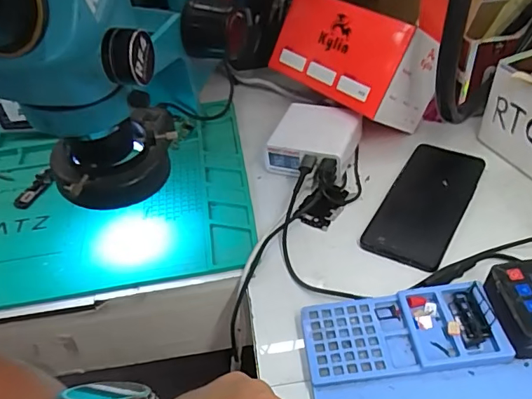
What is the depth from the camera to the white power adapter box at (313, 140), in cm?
53.1
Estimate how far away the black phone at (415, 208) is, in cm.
48.3
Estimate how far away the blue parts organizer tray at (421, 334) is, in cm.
37.0
